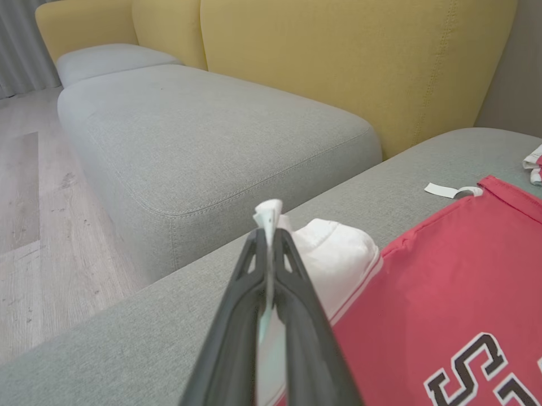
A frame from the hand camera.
Could you estimate how far the spot at x=357, y=57 is from the camera, in cm? Answer: about 66.8 centimetres
Find the depth of the spot at x=165, y=260. Answer in cm. Answer: about 41.4 centimetres
How far into the scene is the spot at x=152, y=359, counting from the camera, in cm? Answer: about 19.4 centimetres
The spot at x=284, y=276 — depth, in cm? Answer: about 8.1 centimetres
What depth does the camera see the spot at x=489, y=119 at, in cm? Answer: about 74.3 centimetres
What depth would a depth sensor at the camera report for the spot at x=293, y=141, in cm? Answer: about 53.6 centimetres
What is the Euclidean distance between the spot at x=293, y=141 and the spot at x=357, y=57, in cm? Answer: about 31.2 centimetres
